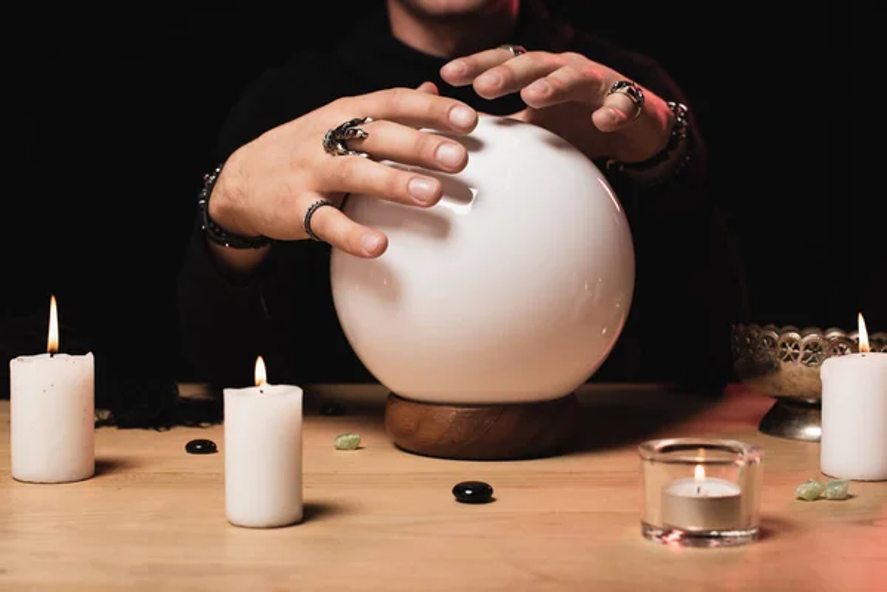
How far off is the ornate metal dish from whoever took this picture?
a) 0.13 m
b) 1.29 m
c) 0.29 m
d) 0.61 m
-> b) 1.29 m
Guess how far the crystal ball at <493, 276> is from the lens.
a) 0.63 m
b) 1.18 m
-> b) 1.18 m
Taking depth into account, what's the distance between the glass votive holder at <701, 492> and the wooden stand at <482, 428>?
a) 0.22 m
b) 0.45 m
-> a) 0.22 m
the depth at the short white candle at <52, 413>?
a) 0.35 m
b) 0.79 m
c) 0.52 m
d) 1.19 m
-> d) 1.19 m
